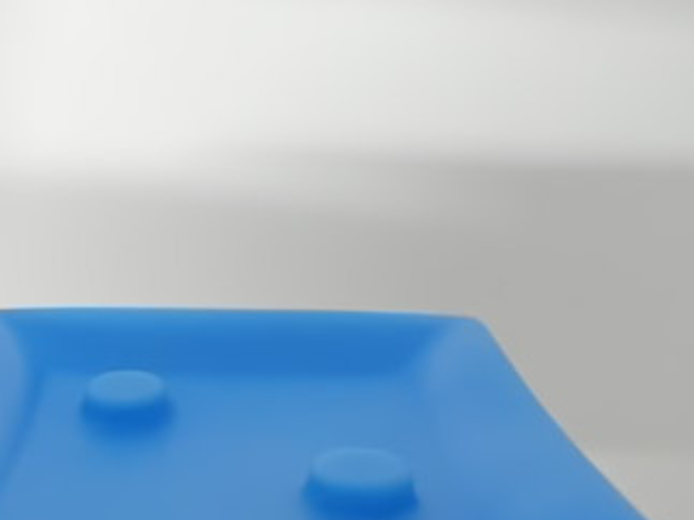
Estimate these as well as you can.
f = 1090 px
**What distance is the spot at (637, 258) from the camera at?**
Approximately 21.7 cm

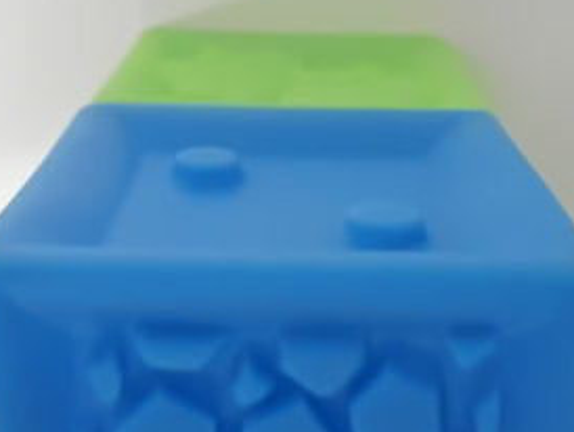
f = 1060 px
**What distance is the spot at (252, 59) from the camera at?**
Approximately 16.7 cm

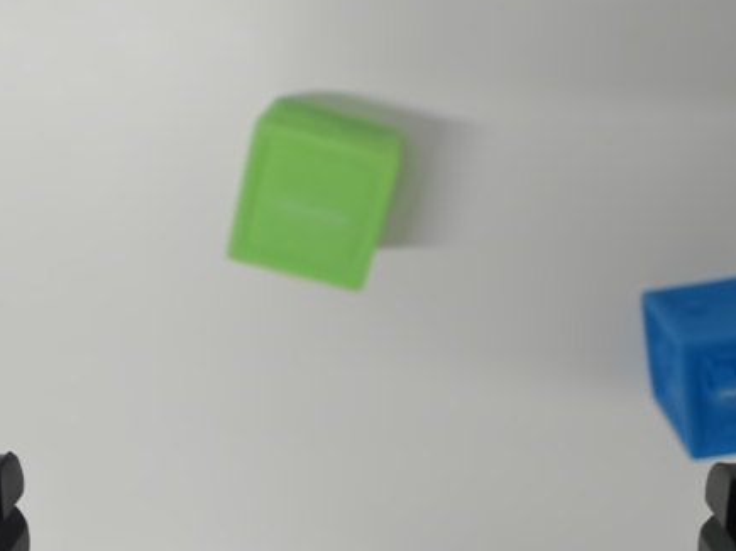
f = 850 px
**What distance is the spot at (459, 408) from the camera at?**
Approximately 40.1 cm

